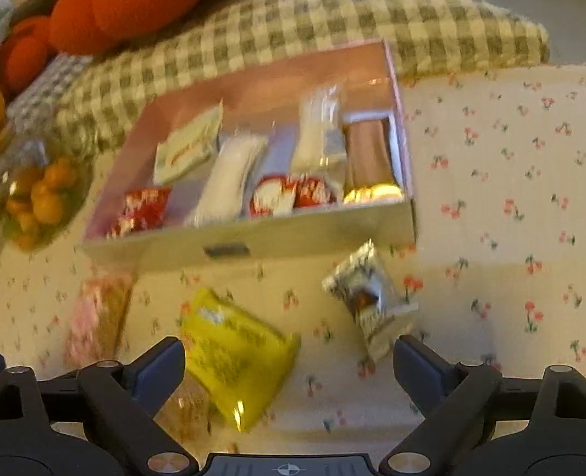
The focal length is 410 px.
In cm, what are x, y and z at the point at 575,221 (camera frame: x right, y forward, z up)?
(18.6, 22.5, 1.2)

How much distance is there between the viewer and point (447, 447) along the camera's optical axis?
0.060 m

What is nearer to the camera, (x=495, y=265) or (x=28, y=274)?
(x=495, y=265)

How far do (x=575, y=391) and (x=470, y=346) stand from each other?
0.463 feet

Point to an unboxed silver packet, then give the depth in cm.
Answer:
(368, 298), 22.4 cm

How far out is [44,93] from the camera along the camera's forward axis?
1.864 feet

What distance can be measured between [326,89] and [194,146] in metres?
0.131

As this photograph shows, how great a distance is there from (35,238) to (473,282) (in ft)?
1.411

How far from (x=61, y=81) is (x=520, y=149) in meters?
0.685

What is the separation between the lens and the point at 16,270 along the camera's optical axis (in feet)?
1.308

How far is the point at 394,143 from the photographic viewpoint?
0.308 m

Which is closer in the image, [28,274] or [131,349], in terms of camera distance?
[131,349]

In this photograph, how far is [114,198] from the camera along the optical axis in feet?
1.121

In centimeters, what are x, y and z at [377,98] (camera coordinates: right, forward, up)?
(7.7, 35.2, 12.7)

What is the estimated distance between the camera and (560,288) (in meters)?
0.204

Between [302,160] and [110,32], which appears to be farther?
[110,32]

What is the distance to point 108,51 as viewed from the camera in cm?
48.4

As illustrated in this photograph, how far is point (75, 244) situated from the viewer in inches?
14.99
